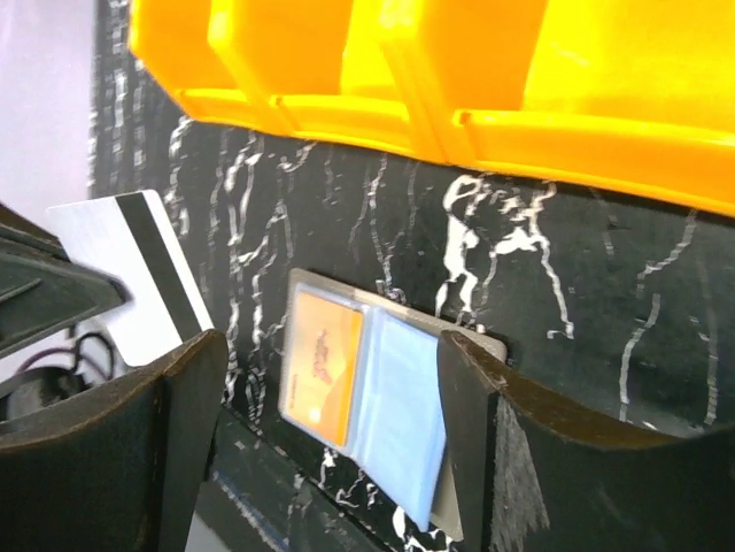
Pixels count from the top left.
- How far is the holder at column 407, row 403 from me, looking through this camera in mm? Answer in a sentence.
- Its depth is about 259 mm.
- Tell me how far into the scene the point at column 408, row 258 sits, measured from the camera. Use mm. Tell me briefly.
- About 270 mm from the camera.
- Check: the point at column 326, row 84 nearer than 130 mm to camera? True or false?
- False
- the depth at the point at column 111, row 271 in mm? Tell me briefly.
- Estimated at 213 mm.
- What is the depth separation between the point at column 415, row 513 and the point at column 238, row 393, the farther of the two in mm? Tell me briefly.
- About 151 mm.
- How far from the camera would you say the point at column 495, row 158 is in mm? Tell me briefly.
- About 191 mm from the camera.
